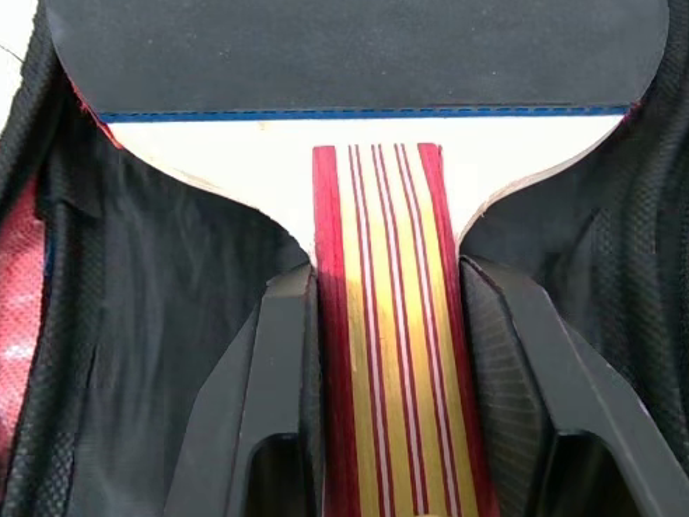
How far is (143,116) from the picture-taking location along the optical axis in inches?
4.23

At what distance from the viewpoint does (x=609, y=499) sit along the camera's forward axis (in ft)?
0.197

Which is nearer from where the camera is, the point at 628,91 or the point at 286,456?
the point at 286,456

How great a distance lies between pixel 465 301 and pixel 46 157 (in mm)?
105

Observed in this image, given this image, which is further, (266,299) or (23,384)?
(23,384)

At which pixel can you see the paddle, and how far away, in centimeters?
(357, 21), 11.7 centimeters

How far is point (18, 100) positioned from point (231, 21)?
0.059 m

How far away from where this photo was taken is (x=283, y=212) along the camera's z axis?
0.338 feet

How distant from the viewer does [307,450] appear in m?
0.062

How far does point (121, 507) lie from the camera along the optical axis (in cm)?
10.8

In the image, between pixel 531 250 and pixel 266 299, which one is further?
pixel 531 250

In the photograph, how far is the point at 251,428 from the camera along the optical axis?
61 mm

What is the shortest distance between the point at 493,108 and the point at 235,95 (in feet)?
0.176

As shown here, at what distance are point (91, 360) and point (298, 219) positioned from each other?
0.184 feet

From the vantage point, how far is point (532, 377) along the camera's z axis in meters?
0.065

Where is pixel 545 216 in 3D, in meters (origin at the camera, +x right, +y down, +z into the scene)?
(0.050, -0.010, 0.136)

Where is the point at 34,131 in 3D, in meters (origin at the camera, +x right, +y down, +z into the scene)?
(-0.074, -0.031, 0.128)

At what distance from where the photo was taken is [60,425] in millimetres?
111
